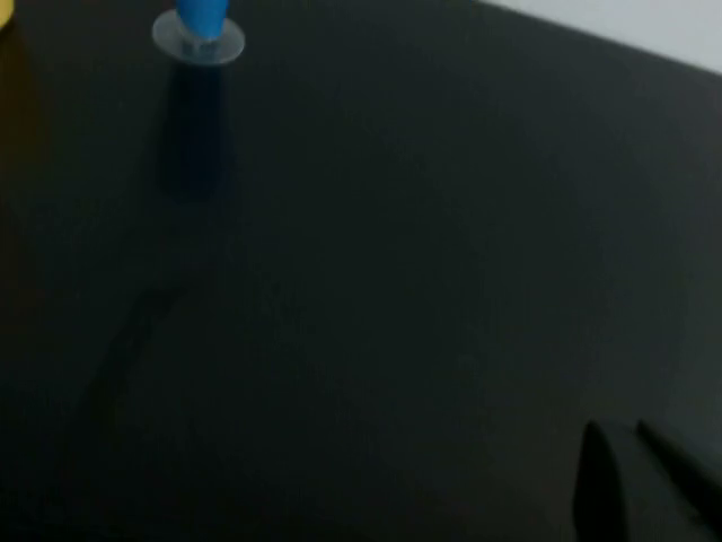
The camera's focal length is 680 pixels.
Operator: How far away does the spot at pixel (518, 375) sit from the point where this was shot, in cm? Tell me briefly.
Robot: Close to 31.8 centimeters.
Operator: Which is further off, the spot at pixel (700, 219) or the spot at pixel (476, 324)? Tell me briefly.
Robot: The spot at pixel (700, 219).
Operator: The spot at pixel (428, 436) or the spot at pixel (475, 220): which one is farther away from the camera? Tell me briefly.
Robot: I'd go with the spot at pixel (475, 220).
Operator: For my depth test, please say which of the spot at pixel (270, 352) and the spot at pixel (519, 58) is the farther object. Tell me briefly.
Robot: The spot at pixel (519, 58) is deeper.
Operator: How far apart are the spot at pixel (476, 324) and the spot at pixel (428, 436) in real space, point to point, in cm? Tell me briefly.
Robot: Approximately 6.8 centimeters.
Operator: If you measured straight from the spot at pixel (518, 375) to the spot at pixel (475, 220) with a ruler, what would you get, in cm? Tell me briefly.
Robot: They're about 9.8 centimeters apart.
